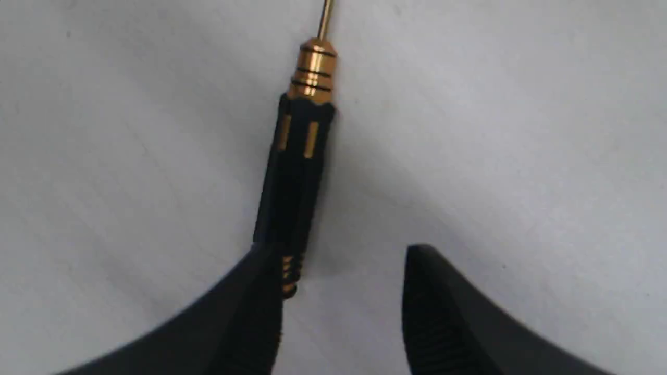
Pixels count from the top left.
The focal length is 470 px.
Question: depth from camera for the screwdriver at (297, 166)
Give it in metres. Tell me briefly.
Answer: Roughly 0.146 metres.

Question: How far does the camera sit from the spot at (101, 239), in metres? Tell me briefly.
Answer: About 0.174 metres from the camera.

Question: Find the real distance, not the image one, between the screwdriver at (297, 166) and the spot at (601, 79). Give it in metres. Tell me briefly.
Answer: Best guess: 0.100 metres.

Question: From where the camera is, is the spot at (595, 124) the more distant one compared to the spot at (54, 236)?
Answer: No

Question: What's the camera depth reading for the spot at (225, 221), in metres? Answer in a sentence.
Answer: That's 0.168 metres.

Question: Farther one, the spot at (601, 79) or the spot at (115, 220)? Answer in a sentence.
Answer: That would be the spot at (115, 220).

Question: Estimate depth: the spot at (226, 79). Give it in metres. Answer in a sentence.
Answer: That's 0.161 metres.

